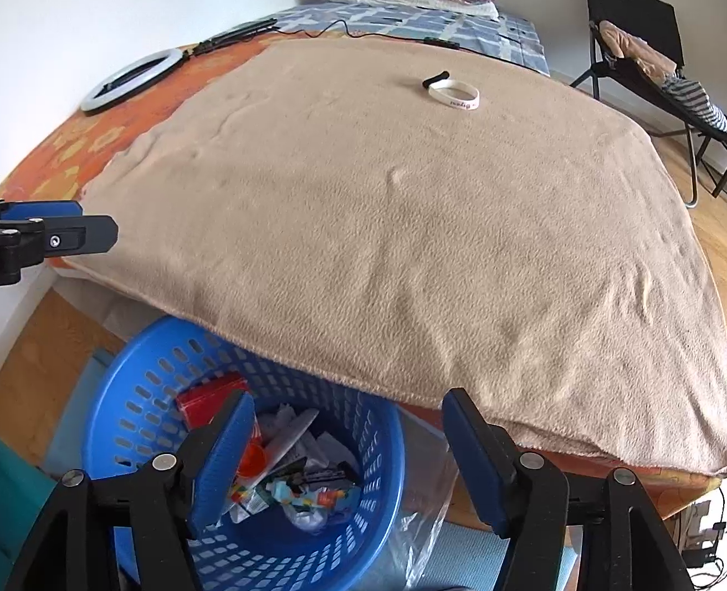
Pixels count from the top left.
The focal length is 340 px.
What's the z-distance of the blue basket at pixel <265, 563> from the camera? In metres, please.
Approx. 0.26 metres
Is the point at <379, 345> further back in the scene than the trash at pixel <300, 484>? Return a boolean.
False
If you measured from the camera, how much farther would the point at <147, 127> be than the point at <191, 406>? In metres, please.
Approx. 0.06 metres
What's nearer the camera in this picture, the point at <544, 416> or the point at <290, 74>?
The point at <544, 416>
